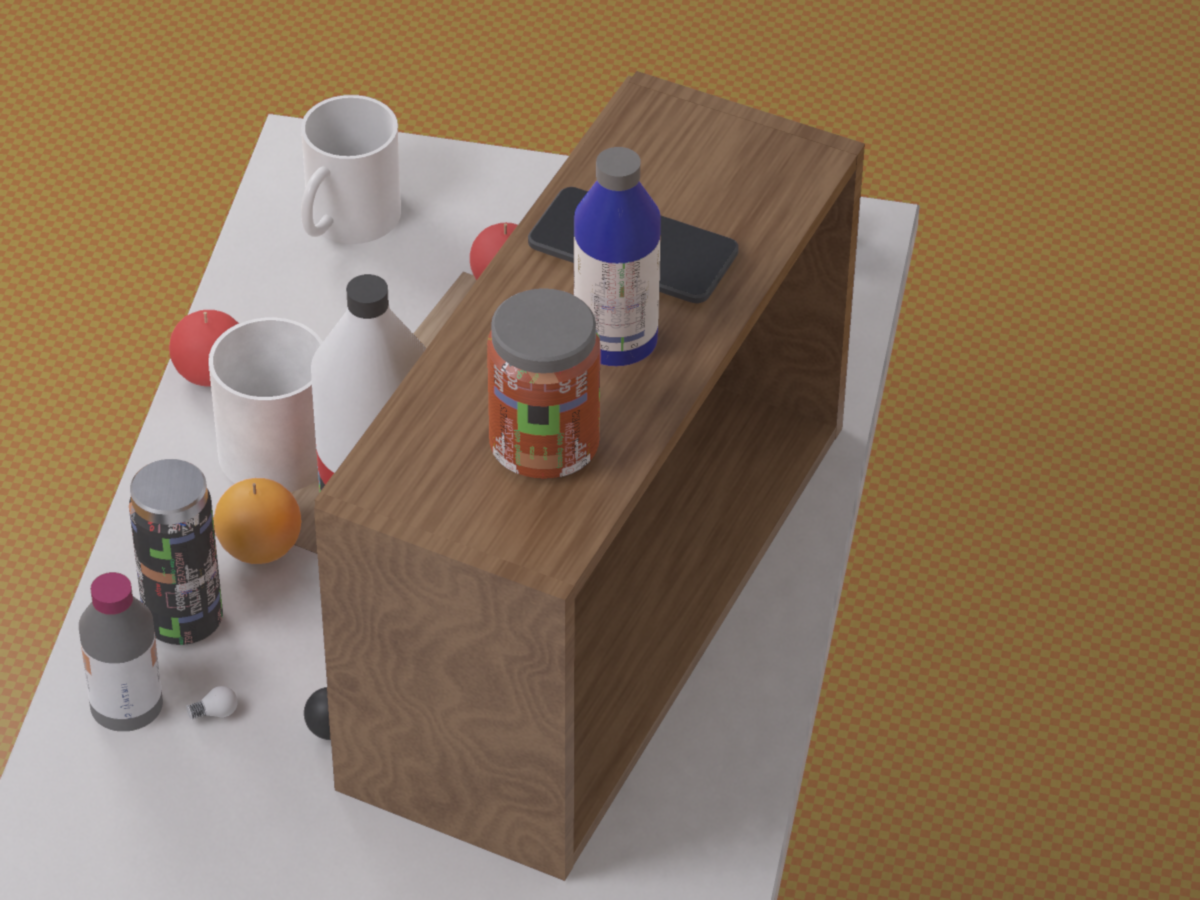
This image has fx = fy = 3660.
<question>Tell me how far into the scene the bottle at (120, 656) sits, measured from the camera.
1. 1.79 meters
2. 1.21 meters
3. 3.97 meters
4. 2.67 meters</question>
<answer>4</answer>
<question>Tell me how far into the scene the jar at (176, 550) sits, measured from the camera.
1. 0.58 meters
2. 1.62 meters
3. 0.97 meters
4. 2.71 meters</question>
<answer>4</answer>
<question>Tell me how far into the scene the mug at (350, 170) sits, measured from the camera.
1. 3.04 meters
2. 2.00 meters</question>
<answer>1</answer>
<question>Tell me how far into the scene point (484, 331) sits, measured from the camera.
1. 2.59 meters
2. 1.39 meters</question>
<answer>1</answer>
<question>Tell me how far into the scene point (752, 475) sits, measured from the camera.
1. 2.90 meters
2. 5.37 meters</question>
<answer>1</answer>
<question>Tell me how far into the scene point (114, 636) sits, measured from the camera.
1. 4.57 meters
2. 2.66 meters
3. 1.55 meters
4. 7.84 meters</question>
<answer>2</answer>
